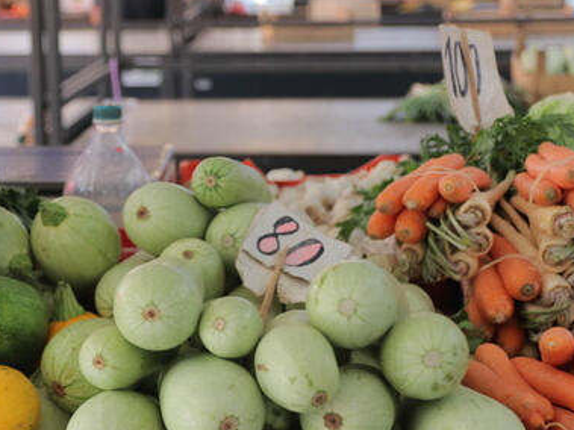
Quick check: how far is the plastic bottle of water at pixel [106, 165] from the bunch of carrot at pixel [424, 197] (cm)? Number only.
Answer: 50
Where along the depth axis is the plastic bottle of water at pixel [106, 165], counting from the camera (cm)? Number only.
Answer: 191
Is the plastic bottle of water at pixel [106, 165] more than 7 centimetres in width?
Answer: yes
Camera-to-bunch of carrot at pixel [424, 197] range (cm)? Number only.
Answer: 157
